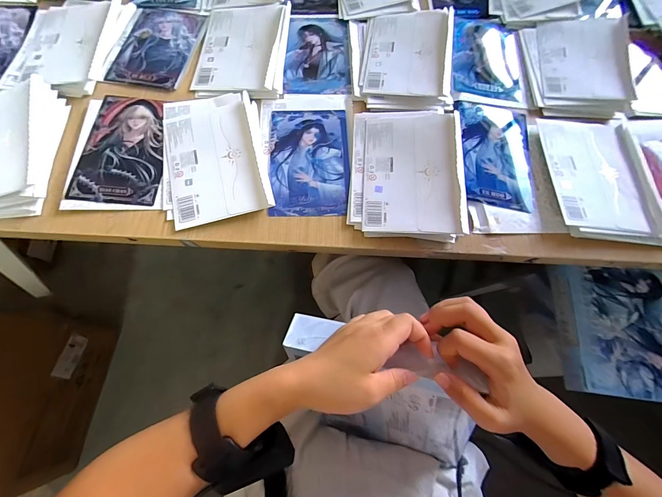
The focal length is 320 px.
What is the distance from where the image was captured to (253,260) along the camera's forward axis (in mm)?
1082

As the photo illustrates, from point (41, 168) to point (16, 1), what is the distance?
38.6 centimetres

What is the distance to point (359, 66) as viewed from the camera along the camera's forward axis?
49.8cm

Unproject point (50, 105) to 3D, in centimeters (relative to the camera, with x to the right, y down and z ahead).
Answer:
(-38.7, -19.8, 42.1)

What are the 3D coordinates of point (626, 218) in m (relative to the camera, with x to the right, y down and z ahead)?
(0.377, -0.038, 0.413)

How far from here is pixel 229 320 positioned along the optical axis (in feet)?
3.484

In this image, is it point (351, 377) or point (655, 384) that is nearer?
point (351, 377)

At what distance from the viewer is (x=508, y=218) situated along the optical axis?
42.0cm

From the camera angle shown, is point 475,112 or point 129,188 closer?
point 129,188

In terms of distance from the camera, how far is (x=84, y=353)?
85.7 cm

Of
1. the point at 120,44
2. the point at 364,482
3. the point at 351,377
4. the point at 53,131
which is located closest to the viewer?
the point at 351,377

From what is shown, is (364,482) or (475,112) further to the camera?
(475,112)

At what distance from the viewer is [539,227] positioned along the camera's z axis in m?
0.421

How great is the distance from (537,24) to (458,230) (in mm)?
462

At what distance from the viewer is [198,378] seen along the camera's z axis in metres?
1.002

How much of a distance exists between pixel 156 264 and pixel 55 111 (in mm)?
686

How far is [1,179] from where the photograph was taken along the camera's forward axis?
0.377 m

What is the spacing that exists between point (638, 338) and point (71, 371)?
4.013 feet

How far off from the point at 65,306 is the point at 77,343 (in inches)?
10.89

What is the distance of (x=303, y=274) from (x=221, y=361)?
1.271ft

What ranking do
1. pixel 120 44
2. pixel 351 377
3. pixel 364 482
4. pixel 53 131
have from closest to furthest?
pixel 351 377 → pixel 364 482 → pixel 53 131 → pixel 120 44

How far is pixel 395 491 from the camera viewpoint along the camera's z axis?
0.375 m

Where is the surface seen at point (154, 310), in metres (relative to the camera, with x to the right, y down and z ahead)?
(-0.578, 0.200, 1.023)
